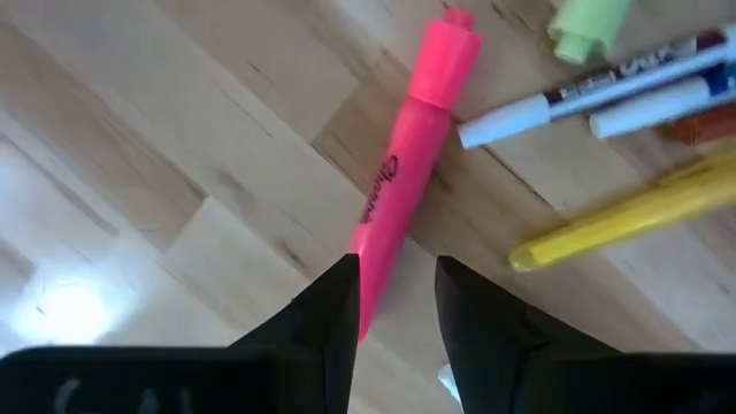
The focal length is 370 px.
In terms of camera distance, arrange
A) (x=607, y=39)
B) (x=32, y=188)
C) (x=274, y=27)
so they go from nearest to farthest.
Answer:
1. (x=607, y=39)
2. (x=274, y=27)
3. (x=32, y=188)

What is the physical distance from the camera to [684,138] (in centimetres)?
11.8

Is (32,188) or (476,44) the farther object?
(32,188)

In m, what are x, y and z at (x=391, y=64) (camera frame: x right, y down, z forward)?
(0.007, -0.050, 0.128)

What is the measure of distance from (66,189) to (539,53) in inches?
7.81

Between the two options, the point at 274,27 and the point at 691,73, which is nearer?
the point at 691,73

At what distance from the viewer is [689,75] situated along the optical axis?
10.8 centimetres

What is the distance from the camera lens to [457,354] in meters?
0.088

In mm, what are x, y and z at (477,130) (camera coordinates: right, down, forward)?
(35, -27, 123)

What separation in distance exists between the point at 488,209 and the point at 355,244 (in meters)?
0.050

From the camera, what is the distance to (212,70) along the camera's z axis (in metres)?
0.139

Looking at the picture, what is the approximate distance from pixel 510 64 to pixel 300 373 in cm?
11.8

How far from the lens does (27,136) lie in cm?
15.9

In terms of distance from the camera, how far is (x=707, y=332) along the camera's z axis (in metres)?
0.133

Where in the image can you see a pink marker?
(403, 173)

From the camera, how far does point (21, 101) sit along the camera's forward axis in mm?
155

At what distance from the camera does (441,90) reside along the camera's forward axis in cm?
11.5

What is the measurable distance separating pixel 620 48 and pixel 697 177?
1.88 inches
